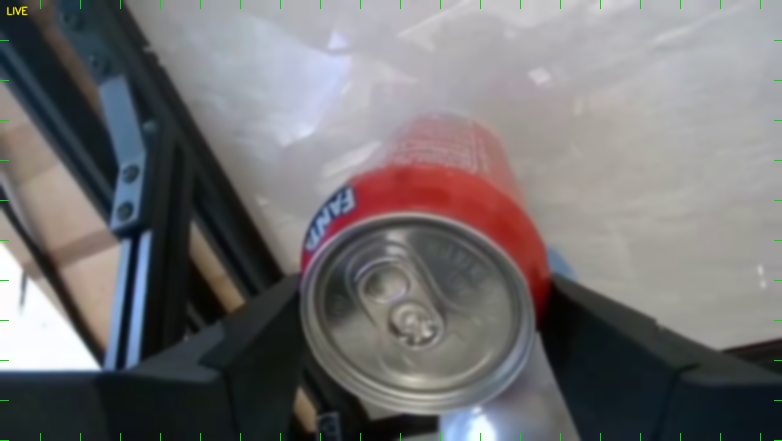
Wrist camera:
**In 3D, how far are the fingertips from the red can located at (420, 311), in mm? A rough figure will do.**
About 23 mm from the red can located at (420, 311).

